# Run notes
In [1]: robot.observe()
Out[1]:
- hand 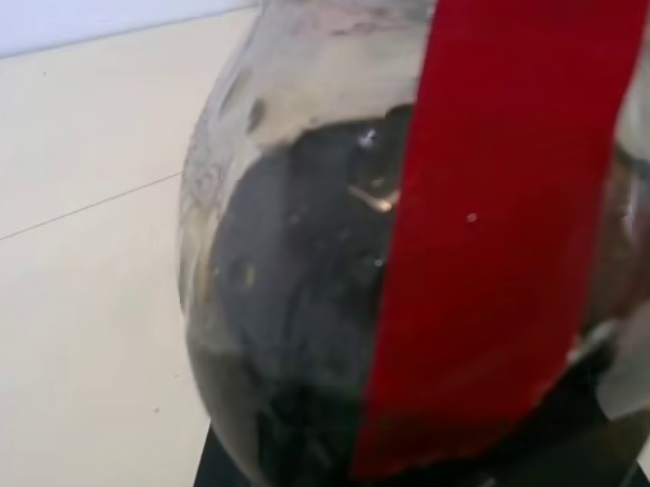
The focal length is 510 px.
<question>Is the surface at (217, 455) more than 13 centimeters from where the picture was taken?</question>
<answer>No.</answer>
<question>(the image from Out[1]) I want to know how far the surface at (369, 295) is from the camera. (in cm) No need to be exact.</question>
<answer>10 centimeters.</answer>
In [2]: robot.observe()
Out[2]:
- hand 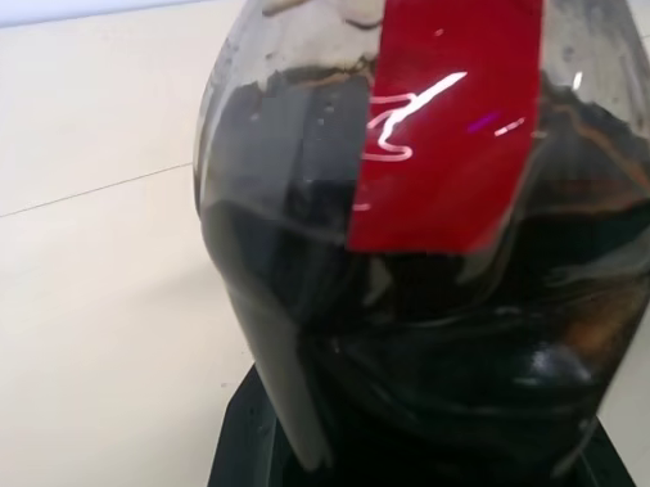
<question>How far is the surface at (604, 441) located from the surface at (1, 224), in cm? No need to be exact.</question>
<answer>24 centimeters.</answer>
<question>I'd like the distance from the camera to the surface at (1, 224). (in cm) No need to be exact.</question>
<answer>22 centimeters.</answer>
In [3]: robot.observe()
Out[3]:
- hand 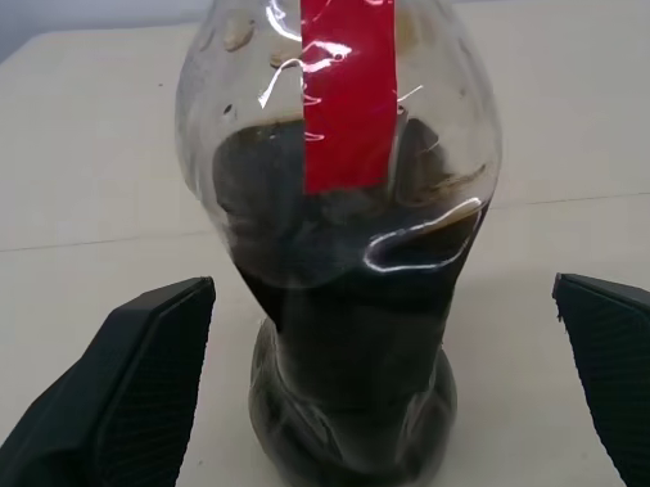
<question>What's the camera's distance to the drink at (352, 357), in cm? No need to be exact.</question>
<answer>9 centimeters.</answer>
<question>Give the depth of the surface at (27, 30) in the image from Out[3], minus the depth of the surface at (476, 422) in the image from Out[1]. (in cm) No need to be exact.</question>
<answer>45 centimeters.</answer>
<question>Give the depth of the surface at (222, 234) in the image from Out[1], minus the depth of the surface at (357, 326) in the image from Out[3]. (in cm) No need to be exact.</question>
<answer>5 centimeters.</answer>
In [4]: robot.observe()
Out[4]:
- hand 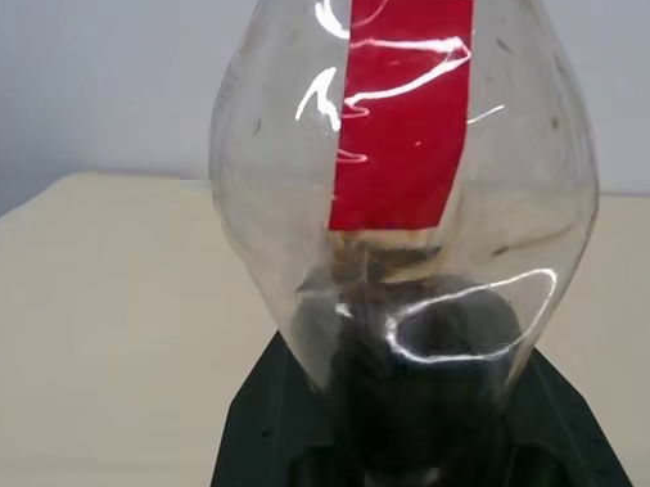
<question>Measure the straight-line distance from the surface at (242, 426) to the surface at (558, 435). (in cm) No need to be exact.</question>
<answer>4 centimeters.</answer>
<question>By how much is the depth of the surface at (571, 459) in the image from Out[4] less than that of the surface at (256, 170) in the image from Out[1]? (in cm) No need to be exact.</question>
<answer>9 centimeters.</answer>
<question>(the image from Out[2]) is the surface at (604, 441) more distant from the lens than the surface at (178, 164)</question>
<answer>No.</answer>
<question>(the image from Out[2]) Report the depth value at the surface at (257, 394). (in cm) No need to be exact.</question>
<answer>7 centimeters.</answer>
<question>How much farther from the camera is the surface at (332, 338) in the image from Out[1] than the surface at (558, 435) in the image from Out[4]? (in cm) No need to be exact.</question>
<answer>4 centimeters.</answer>
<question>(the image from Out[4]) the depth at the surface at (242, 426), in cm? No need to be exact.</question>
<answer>6 centimeters.</answer>
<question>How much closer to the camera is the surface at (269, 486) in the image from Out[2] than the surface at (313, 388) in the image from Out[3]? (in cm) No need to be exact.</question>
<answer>4 centimeters.</answer>
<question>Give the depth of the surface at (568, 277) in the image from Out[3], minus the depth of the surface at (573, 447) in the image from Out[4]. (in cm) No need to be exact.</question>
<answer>4 centimeters.</answer>
